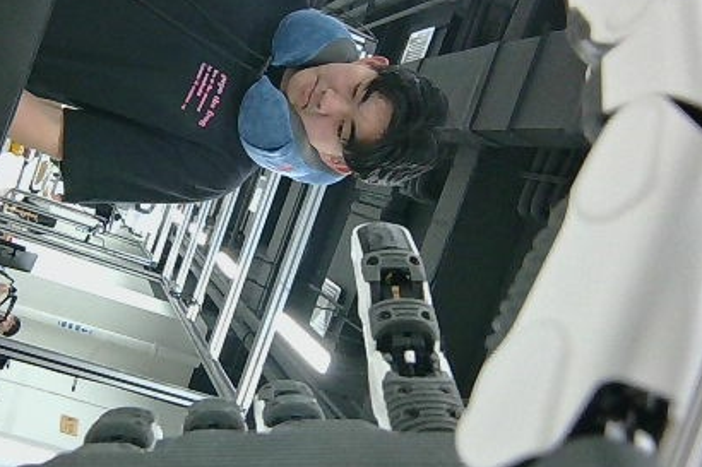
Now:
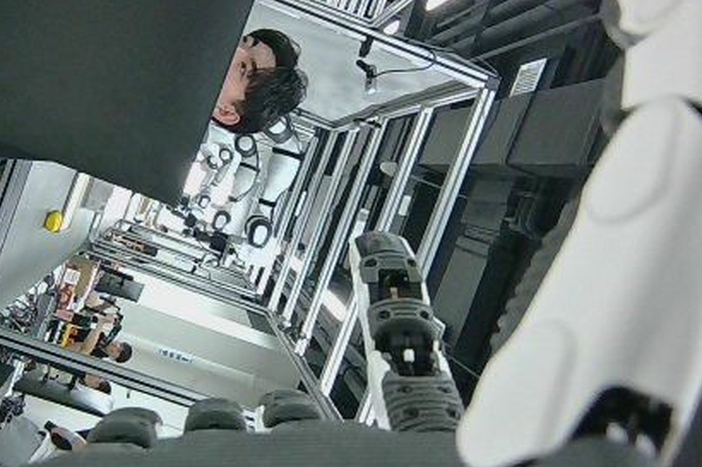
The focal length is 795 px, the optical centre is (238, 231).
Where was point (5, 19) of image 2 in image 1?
out of view
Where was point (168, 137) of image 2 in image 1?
out of view
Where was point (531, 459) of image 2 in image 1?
on the gripper
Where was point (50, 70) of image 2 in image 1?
out of view
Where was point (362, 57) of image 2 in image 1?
hidden
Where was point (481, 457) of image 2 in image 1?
on the gripper
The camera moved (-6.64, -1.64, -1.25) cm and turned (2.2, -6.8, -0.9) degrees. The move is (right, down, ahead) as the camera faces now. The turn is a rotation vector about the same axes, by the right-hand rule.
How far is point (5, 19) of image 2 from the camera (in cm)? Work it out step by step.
Match in image 1: out of view, so can't triangulate
Depth by eye: about 68.8 cm
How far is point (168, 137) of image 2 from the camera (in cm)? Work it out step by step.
Match in image 1: out of view, so can't triangulate
Depth by eye: about 68.5 cm
